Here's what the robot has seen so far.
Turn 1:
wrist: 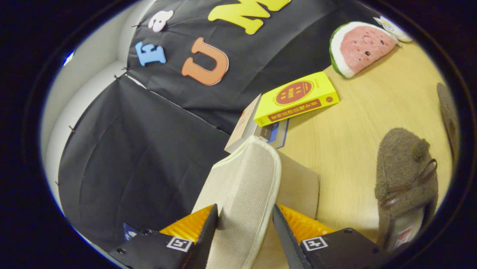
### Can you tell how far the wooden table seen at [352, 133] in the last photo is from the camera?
~21.0 cm

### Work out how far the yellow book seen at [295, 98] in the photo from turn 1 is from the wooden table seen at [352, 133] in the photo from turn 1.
~20.1 cm

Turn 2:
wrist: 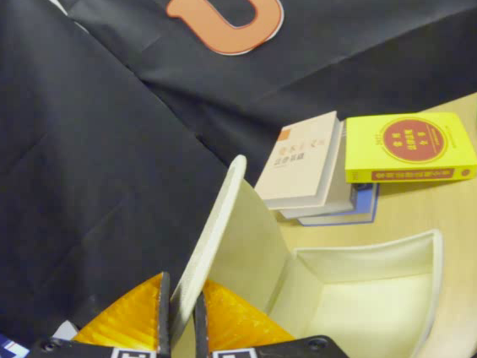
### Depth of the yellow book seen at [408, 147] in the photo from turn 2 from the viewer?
~44.4 cm

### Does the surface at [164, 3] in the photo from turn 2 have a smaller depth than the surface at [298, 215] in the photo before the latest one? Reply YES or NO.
NO

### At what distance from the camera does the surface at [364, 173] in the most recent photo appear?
~46.7 cm

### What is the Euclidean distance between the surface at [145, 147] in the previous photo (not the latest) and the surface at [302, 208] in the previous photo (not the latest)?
~107.3 cm

